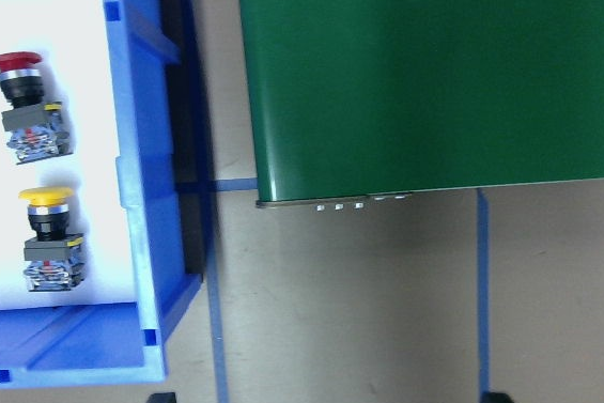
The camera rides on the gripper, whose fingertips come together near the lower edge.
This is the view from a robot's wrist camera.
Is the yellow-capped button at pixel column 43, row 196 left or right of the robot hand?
Left, that's it.
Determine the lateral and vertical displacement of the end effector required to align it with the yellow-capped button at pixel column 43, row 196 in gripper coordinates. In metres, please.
Move 0.200 m to the left and 0.055 m up.
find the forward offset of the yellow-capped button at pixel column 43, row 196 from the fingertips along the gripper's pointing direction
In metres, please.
Approximately 0.213 m.
